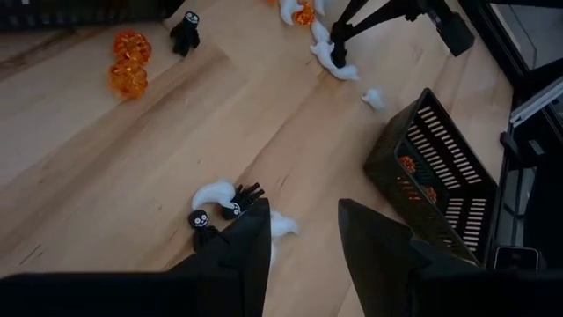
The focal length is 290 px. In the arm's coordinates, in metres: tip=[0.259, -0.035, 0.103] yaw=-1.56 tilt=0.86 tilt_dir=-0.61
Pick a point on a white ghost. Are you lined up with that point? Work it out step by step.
White ghost: pixel (215, 191)
Going straight down, the gripper lands at: (208, 230)
Gap right in the image ≈ 0.000 m
Gap up in the image ≈ 0.026 m
Image right, in the arm's axes = (cos(yaw), sin(yaw)) = (cos(-1.56), sin(-1.56)) = (0.011, -1.000)
Image up, in the arm's axes = (-sin(yaw), cos(yaw)) = (1.000, 0.011)
Move = gap right × image right + gap up × image up = 0.000 × (0.011, -1.000) + 0.026 × (1.000, 0.011) = (0.026, 0.000) m
Goal = tip + move = (0.259, -0.035) + (0.026, 0.000) = (0.285, -0.035) m
Distance to move = √(0.026² + 0.000²) = 0.026 m
Lined up (within 0.02 m)? 0.026 ≥ 0.02, so no
